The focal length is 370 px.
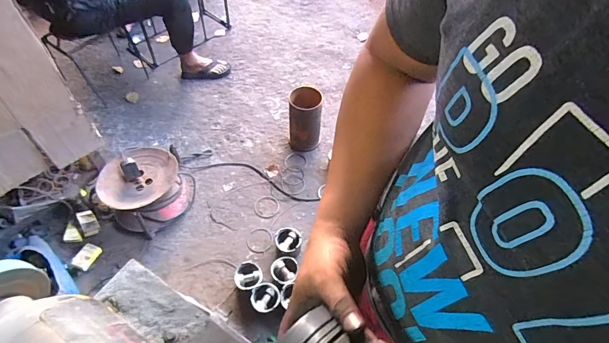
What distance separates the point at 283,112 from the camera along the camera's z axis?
1812 millimetres

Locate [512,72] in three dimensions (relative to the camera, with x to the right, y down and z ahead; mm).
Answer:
(110, -52, 194)

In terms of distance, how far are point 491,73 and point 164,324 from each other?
0.469 metres

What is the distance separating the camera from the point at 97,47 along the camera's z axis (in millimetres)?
1983

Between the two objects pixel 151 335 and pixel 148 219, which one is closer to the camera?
pixel 151 335

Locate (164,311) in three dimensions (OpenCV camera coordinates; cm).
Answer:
(-18.5, 18.6, 48.5)

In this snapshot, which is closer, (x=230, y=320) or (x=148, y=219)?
(x=230, y=320)

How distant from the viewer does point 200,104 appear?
183.0cm

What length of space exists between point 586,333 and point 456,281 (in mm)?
85

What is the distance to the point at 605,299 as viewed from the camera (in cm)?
16.9

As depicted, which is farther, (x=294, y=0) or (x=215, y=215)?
(x=294, y=0)

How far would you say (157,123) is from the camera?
1771 mm

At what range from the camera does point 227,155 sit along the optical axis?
1.659 meters

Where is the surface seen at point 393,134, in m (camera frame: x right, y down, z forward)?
(0.101, -0.042, 0.417)

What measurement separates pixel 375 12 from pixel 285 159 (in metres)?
1.178

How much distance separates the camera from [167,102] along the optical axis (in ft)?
6.052

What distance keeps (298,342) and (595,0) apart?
0.953 feet

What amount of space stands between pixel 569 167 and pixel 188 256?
53.32 inches

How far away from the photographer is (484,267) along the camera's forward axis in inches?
9.49

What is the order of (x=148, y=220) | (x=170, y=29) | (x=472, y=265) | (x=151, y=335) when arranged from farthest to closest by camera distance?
(x=170, y=29), (x=148, y=220), (x=151, y=335), (x=472, y=265)

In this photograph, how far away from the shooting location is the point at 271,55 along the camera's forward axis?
2.065m

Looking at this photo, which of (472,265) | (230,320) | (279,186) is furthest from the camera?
(279,186)

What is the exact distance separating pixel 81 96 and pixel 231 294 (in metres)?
1.244
